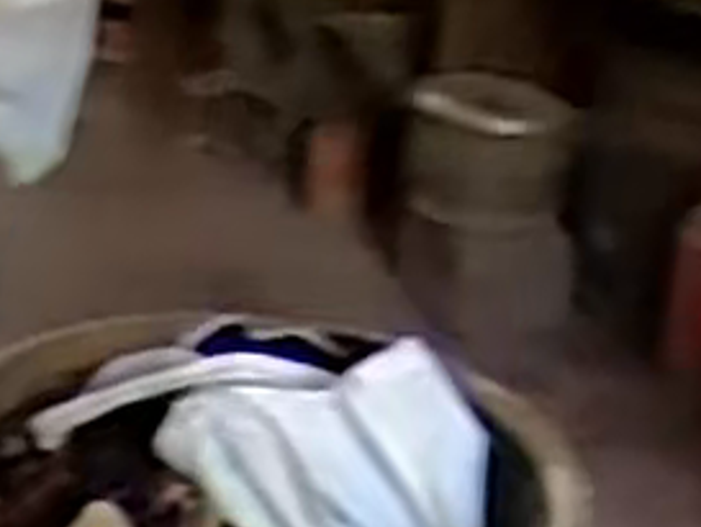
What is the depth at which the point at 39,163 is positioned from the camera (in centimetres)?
264.7

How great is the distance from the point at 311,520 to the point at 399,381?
5.75 inches

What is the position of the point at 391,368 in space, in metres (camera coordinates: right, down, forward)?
(0.034, 0.087, 1.610)

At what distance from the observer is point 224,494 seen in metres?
1.500

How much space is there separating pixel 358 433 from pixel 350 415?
1.6cm

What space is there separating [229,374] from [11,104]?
39.98 inches

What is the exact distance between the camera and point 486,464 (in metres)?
1.663

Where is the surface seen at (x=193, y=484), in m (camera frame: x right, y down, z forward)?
(-0.119, 0.168, 1.481)

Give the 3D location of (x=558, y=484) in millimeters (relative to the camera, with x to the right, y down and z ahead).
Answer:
(169, 180, 1571)

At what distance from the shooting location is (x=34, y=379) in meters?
1.656

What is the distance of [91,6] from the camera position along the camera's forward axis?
2778 millimetres

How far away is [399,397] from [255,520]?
0.174 m

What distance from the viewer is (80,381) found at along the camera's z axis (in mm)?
1648

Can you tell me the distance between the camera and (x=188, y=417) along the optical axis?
149.7 centimetres

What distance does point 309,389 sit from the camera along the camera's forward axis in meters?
1.575

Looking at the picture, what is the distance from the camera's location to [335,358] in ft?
5.570
